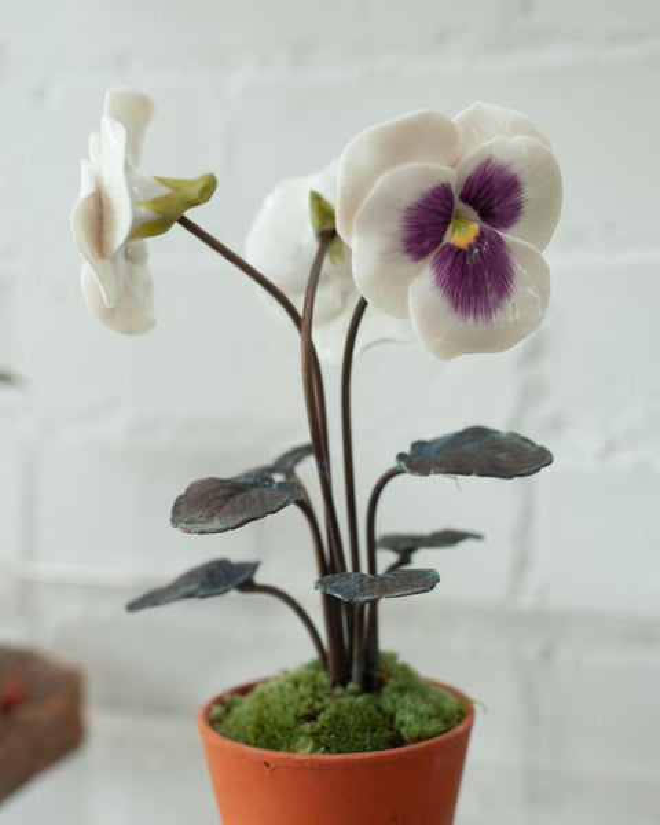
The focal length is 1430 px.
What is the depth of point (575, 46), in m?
0.507
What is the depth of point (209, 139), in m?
0.552
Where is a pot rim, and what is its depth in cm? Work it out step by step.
Pixel: (332, 756)
Edges: (202, 734), (466, 732)
Span in the image = sqrt((466 - 202)^2 + (734 - 732)^2) = 264 px
Actual span: about 6.9 cm
Depth = focal length * actual span / span in the image = 1430 * 6.9 / 264 = 37.4 cm
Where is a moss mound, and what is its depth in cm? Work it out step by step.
Pixel: (337, 714)
Edges: (211, 719), (464, 708)
Span in the image = sqrt((464 - 211)^2 + (719 - 708)^2) = 253 px
Actual span: about 6.9 cm
Depth = focal length * actual span / span in the image = 1430 * 6.9 / 253 = 39.0 cm
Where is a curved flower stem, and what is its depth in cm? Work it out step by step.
Pixel: (322, 461)
Edges: (322, 234), (343, 679)
Span in the image = sqrt((343 - 322)^2 + (679 - 234)^2) = 445 px
Actual span: about 12.2 cm
Depth = focal length * actual span / span in the image = 1430 * 12.2 / 445 = 39.2 cm
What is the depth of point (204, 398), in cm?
56.3
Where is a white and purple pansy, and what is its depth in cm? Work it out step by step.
Pixel: (453, 224)
Edges: (425, 112), (486, 351)
Span in the image = sqrt((486 - 425)^2 + (351 - 112)^2) = 247 px
Actual span: about 6.1 cm
Depth = focal length * actual span / span in the image = 1430 * 6.1 / 247 = 35.3 cm
